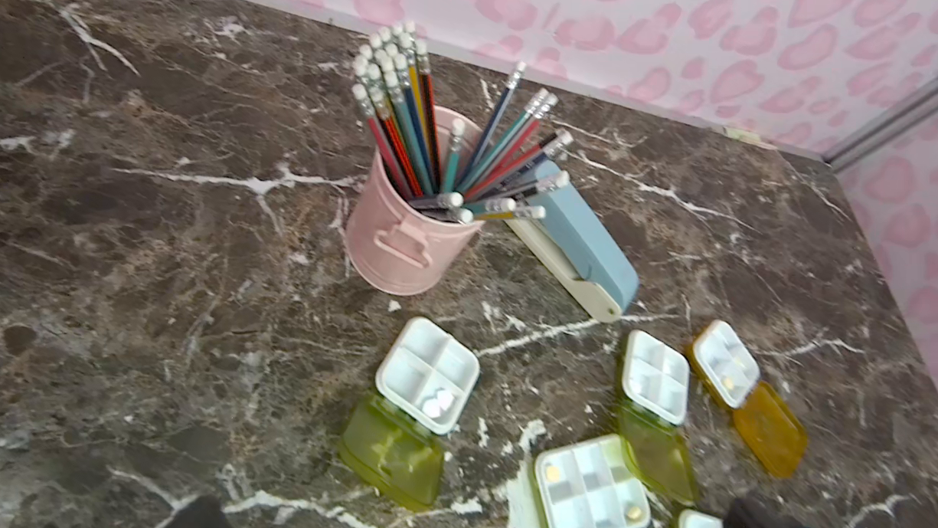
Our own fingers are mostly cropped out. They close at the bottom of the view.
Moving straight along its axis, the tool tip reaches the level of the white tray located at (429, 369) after 9.5 in.
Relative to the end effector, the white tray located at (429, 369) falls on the left.
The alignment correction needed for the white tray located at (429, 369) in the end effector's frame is 1.2 in left and 6.8 in down.
